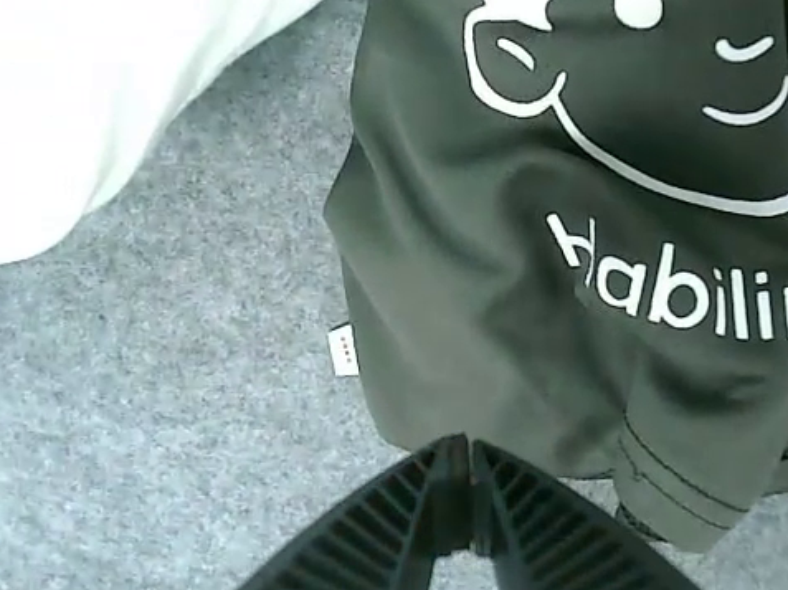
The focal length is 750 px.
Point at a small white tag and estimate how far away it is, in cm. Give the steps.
Position in the image: (342, 339)
Edge pixels: (339, 328), (346, 376)
Size in the image = sqrt((346 - 339)**2 + (376 - 328)**2) = 49 px
Actual size ~ 1.2 cm
Depth = focal length * actual size / size in the image = 750 * 1.2 / 49 = 18.4 cm
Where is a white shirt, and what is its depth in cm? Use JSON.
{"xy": [114, 25], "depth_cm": 12.7}
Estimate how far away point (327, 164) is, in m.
0.179
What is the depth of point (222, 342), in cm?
18.9
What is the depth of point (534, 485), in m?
0.118
